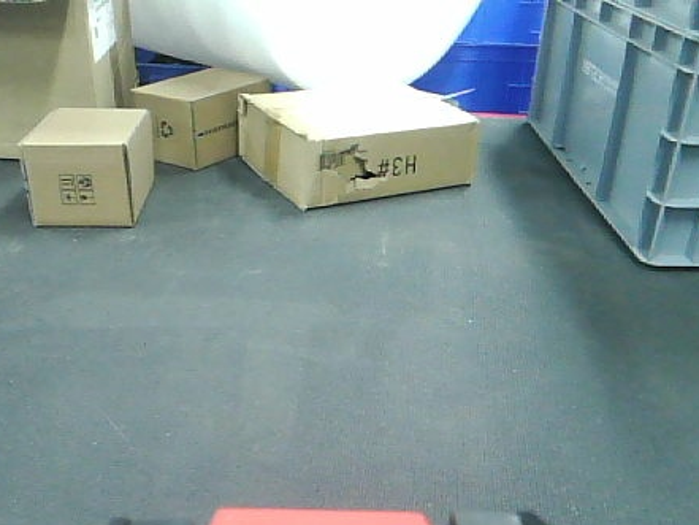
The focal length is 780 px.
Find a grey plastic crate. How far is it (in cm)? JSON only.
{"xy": [687, 135], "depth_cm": 72.5}
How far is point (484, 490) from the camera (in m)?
0.512
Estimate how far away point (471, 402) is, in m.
0.599
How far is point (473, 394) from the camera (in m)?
0.608
